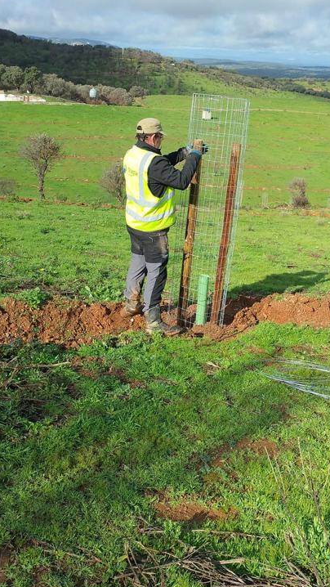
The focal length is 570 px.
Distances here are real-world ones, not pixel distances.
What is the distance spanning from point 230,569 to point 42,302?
15.4ft

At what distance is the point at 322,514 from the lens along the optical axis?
4100mm

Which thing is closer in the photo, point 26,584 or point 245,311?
point 26,584

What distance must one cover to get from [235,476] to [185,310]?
3575mm

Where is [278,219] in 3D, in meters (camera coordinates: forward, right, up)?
(23.13, 4.67, 3.04)

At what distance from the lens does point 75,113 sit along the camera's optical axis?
73165 mm

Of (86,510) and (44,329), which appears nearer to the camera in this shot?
(86,510)

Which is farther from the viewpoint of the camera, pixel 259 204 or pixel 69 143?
pixel 69 143

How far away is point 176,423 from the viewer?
17.0 feet

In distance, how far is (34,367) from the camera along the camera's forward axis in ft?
19.5

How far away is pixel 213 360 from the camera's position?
262 inches

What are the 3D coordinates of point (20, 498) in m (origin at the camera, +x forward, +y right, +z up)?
(4.03, -1.00, -1.42)

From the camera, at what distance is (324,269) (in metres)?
12.6

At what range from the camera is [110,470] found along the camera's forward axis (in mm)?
4427

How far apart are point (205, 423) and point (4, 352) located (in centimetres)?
235

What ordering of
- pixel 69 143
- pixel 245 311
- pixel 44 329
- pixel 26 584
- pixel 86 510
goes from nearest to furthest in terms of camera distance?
pixel 26 584
pixel 86 510
pixel 44 329
pixel 245 311
pixel 69 143

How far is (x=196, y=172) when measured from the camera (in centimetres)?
693

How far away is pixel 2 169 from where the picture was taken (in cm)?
4818

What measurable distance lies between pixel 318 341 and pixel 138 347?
8.29ft

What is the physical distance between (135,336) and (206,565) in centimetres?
378

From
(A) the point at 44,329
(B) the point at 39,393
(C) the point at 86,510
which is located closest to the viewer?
(C) the point at 86,510

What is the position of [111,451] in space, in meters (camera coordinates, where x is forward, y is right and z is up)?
(4.66, -0.43, -1.28)

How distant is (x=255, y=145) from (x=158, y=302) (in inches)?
2580
